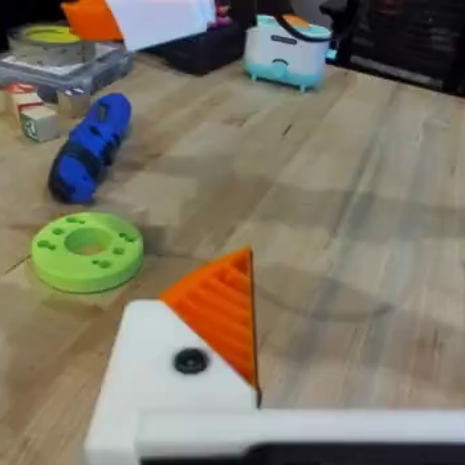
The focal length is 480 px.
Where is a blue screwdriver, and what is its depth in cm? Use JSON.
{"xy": [92, 143], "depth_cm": 49.5}
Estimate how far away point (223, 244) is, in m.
0.454
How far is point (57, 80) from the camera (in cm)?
62.8
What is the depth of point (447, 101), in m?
0.858
